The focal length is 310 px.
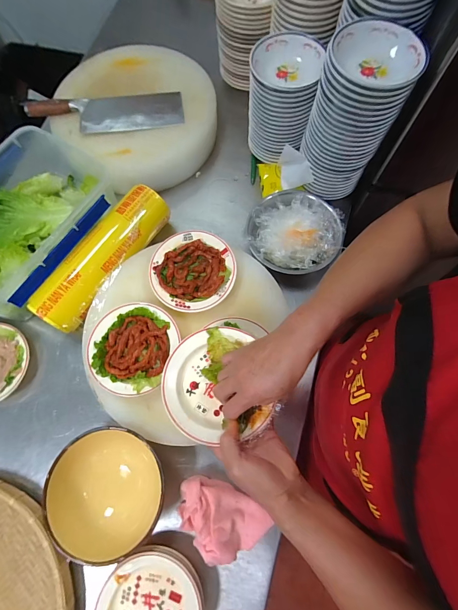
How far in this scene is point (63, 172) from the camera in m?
0.720

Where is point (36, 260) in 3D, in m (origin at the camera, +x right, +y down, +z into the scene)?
(-0.363, -0.085, 0.583)

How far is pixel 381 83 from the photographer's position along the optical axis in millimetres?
459

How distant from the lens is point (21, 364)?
57.9 cm

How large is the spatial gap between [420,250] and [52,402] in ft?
2.133

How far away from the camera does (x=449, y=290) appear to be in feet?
0.735

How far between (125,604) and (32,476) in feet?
0.829

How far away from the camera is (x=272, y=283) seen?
0.574 meters

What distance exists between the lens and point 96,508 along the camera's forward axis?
472 mm

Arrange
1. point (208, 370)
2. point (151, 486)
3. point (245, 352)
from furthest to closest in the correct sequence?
1. point (151, 486)
2. point (208, 370)
3. point (245, 352)

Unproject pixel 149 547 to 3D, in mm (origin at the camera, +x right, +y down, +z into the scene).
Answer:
(-124, 379, 481)

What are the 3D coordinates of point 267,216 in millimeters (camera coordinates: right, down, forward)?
(81, -187, 649)

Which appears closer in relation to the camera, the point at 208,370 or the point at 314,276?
the point at 208,370

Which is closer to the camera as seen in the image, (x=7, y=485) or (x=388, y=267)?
(x=388, y=267)

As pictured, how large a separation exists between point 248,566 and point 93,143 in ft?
2.797

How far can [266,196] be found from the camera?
66.5 centimetres

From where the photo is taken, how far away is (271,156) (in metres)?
0.702

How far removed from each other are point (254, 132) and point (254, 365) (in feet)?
1.789

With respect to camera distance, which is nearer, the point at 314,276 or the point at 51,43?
the point at 314,276

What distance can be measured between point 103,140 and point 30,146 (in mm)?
147

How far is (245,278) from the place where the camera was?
0.570 m

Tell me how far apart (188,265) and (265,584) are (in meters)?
0.538

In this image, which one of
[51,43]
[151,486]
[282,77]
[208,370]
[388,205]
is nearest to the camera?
[208,370]
